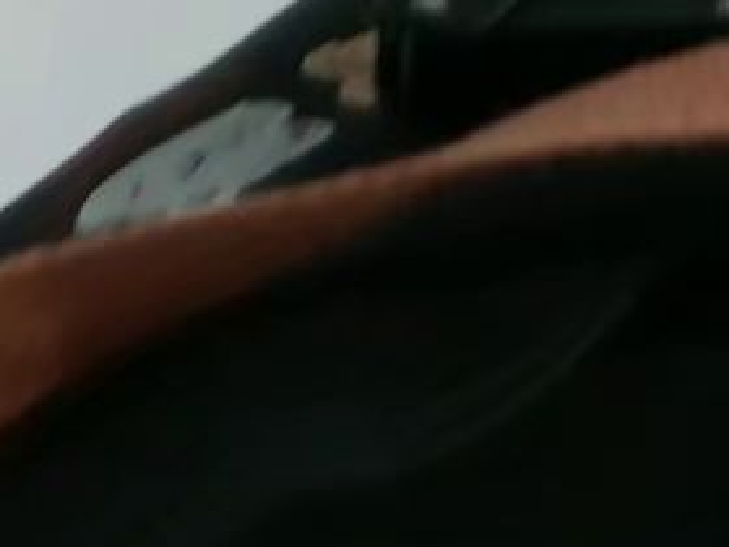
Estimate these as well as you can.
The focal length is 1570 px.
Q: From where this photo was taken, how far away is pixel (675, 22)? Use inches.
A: around 7.6 inches
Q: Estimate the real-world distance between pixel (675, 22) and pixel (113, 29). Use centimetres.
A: around 62.7 centimetres
